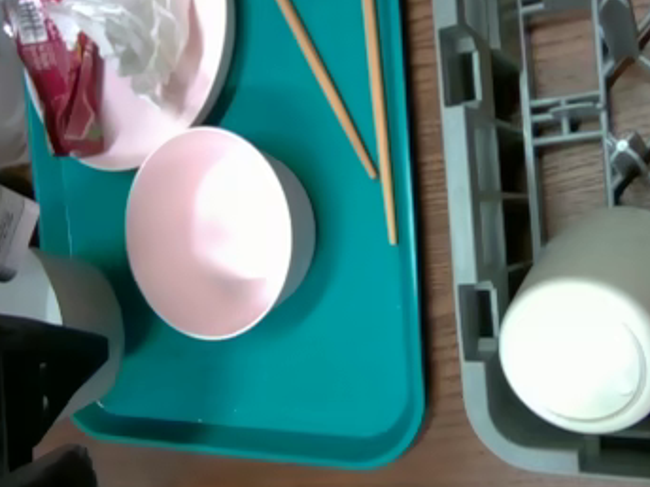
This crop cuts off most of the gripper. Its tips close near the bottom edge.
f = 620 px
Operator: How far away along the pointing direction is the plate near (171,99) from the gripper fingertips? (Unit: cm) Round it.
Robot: 33 centimeters or so.
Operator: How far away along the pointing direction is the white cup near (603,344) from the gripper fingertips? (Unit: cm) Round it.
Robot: 10 centimeters or so.
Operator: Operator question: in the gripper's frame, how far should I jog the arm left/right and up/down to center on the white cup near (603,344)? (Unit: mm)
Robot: The gripper should go 70 millimeters right and 36 millimeters down.
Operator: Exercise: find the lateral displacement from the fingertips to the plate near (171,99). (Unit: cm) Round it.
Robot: I'd say 14 centimeters left.
